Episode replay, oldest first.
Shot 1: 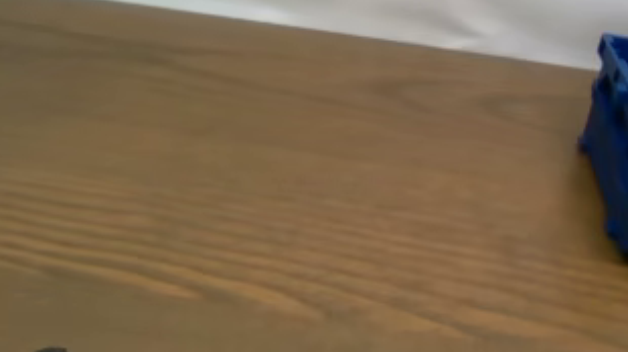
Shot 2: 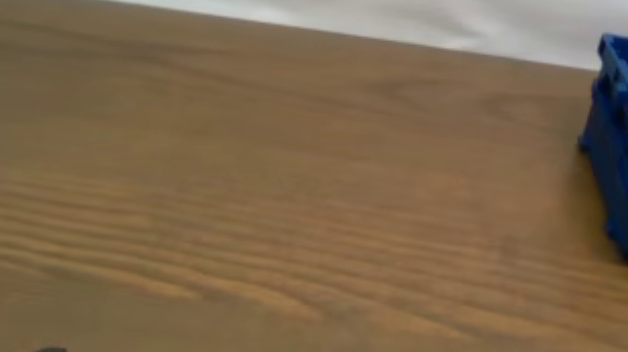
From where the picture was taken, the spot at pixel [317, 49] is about 57.6 centimeters away.
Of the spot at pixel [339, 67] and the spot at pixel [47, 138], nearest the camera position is the spot at pixel [47, 138].
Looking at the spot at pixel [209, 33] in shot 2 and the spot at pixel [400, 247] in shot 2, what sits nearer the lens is the spot at pixel [400, 247] in shot 2.
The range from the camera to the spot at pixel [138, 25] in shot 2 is 59.2 centimeters.
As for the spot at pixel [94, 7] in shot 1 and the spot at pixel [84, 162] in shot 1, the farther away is the spot at pixel [94, 7] in shot 1.
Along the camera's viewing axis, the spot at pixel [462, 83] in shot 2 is 54.4 centimeters out.
